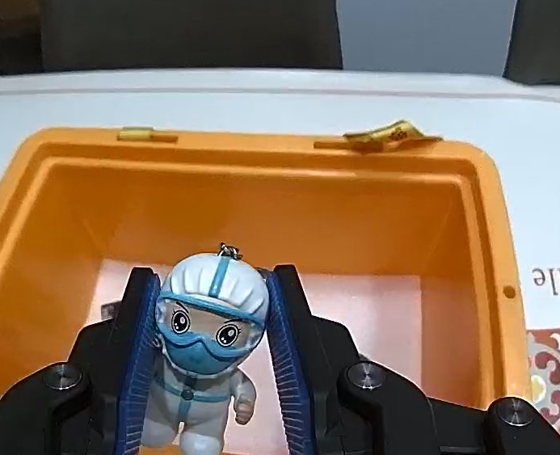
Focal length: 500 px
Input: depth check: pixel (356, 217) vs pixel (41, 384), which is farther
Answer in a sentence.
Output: Of the two, pixel (356, 217) and pixel (41, 384), the farther is pixel (356, 217).
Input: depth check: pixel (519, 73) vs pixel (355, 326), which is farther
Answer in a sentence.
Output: Of the two, pixel (519, 73) and pixel (355, 326), the farther is pixel (519, 73).
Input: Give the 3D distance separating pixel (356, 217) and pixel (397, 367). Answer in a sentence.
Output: As the crow flies, pixel (356, 217) to pixel (397, 367) is 11.4 cm.
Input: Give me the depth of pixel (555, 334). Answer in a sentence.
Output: The distance from the camera to pixel (555, 334) is 35.9 cm.
